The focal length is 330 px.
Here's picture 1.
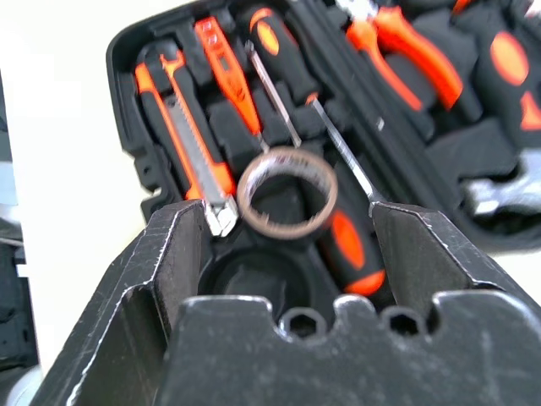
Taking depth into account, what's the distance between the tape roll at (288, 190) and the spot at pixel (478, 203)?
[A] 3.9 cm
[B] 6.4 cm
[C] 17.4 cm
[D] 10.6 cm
[D] 10.6 cm
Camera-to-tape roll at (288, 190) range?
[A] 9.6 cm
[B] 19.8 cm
[B] 19.8 cm
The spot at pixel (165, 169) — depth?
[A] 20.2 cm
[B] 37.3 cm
[A] 20.2 cm
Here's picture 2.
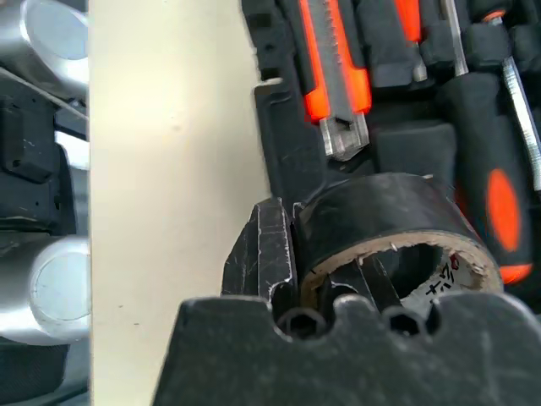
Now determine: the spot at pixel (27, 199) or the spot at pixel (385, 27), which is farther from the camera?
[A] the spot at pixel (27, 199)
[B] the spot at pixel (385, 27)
[A] the spot at pixel (27, 199)
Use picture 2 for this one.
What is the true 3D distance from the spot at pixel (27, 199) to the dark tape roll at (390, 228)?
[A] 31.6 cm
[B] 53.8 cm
[A] 31.6 cm
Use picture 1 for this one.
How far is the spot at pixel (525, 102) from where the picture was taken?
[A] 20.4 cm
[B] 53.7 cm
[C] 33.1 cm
[A] 20.4 cm
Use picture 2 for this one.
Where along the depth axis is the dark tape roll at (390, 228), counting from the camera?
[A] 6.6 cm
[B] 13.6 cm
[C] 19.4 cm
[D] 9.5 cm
[A] 6.6 cm
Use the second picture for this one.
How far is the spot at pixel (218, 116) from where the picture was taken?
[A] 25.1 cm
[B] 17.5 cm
[B] 17.5 cm
